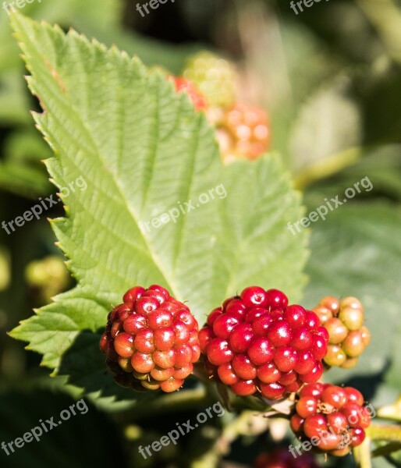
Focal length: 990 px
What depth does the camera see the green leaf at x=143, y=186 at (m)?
0.171 metres
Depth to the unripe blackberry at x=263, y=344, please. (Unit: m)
0.140 metres
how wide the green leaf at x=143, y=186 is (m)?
0.054 metres
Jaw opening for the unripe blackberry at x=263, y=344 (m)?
0.018 metres
